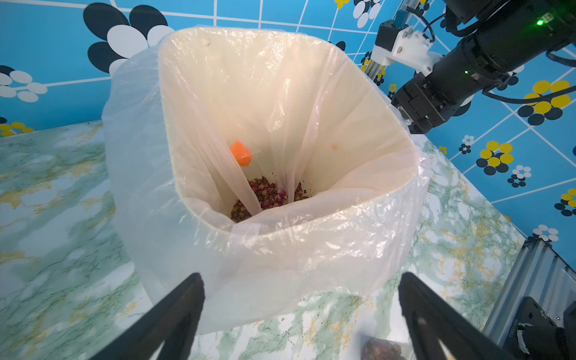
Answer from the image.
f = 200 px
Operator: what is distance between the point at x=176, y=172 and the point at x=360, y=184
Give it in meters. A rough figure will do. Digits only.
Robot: 0.14
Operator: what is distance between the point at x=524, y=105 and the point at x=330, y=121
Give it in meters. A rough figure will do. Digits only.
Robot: 0.61
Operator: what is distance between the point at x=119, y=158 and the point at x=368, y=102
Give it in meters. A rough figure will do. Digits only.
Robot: 0.23
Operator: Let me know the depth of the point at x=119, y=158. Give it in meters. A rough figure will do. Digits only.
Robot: 0.13
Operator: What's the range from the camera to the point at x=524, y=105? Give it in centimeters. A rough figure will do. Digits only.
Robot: 53
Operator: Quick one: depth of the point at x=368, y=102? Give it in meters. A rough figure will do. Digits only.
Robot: 0.23
